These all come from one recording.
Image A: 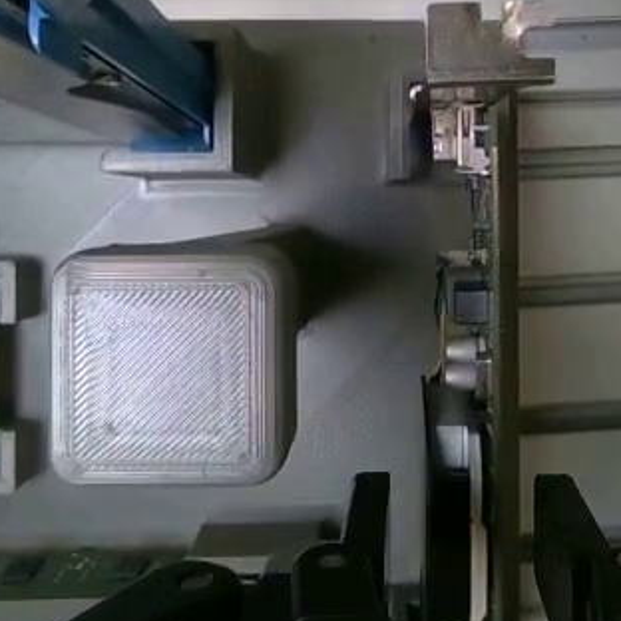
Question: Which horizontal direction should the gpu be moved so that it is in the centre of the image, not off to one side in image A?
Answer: left

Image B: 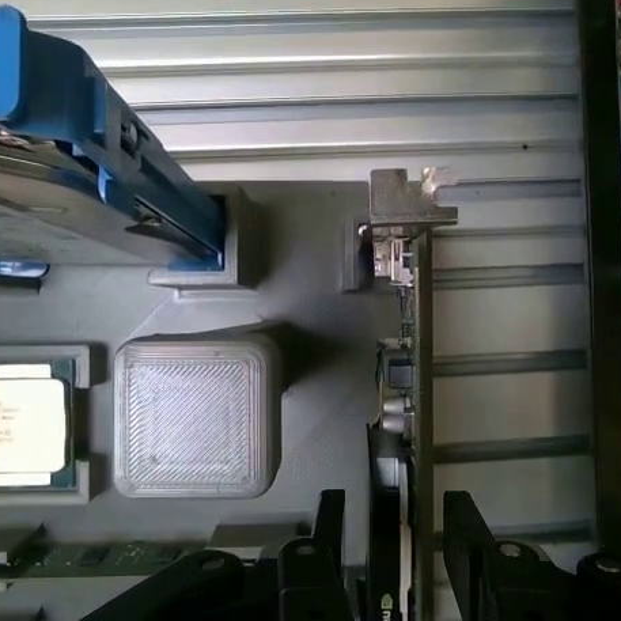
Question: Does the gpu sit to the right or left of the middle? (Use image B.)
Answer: right

